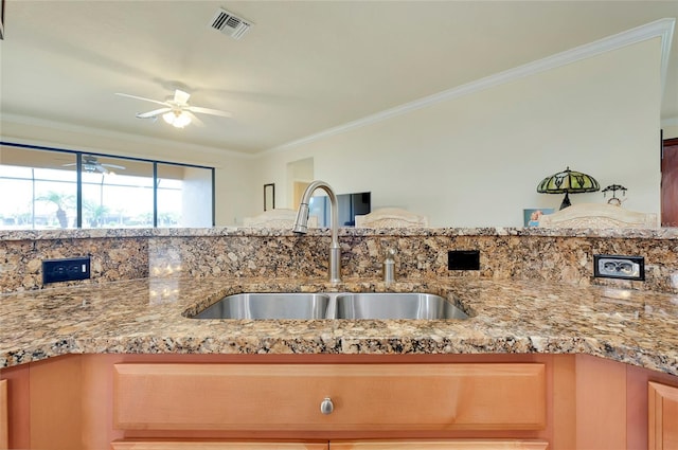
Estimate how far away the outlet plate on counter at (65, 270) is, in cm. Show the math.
Opposite edges: (41, 272), (90, 267)
Real span ≈ 16.3 cm
Span in the image = √((90 - 41)² + (272 - 267)²) = 49 px
Focal length ≈ 300 px
Distance = focal length · real span / span in the image = 300 · 16.3 / 49 = 99.8 cm
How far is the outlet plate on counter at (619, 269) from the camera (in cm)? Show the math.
Opposite edges: (593, 266), (645, 268)
Real span ≈ 16.3 cm
Span in the image = √((645 - 593)² + (268 - 266)²) = 52 px
Distance = focal length · real span / span in the image = 300 · 16.3 / 52 = 94.0 cm
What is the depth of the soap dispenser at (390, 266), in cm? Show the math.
Opposite edges: (389, 248), (389, 285)
Real span ≈ 13.1 cm
Span in the image = 285 - 248 = 37 px
Distance = focal length · real span / span in the image = 300 · 13.1 / 37 = 106.2 cm
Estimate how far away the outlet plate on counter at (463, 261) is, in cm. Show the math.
Opposite edges: (447, 260), (480, 260)
Real span ≈ 12.2 cm
Span in the image = 480 - 447 = 33 px
Distance = focal length · real span / span in the image = 300 · 12.2 / 33 = 110.9 cm
